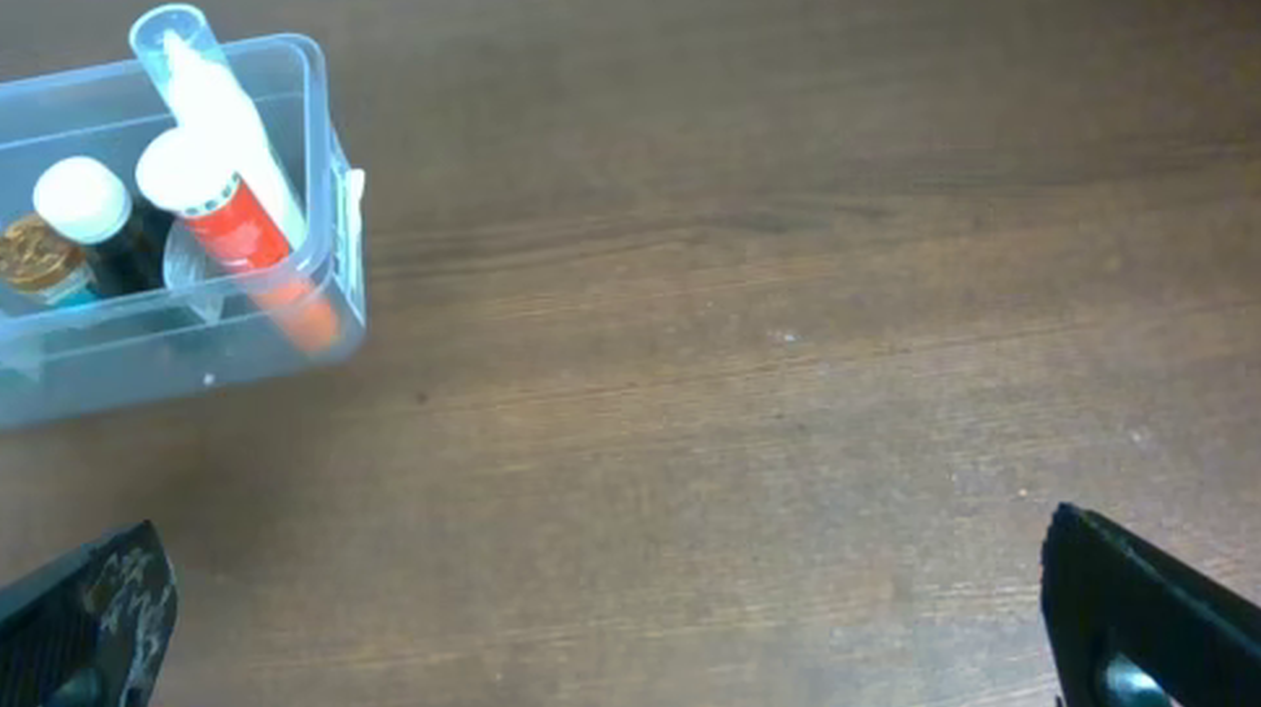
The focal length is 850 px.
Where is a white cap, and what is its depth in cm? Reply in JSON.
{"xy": [79, 196], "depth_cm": 32.7}
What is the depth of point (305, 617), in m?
0.351
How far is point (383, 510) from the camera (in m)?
0.372
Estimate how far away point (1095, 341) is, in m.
0.388
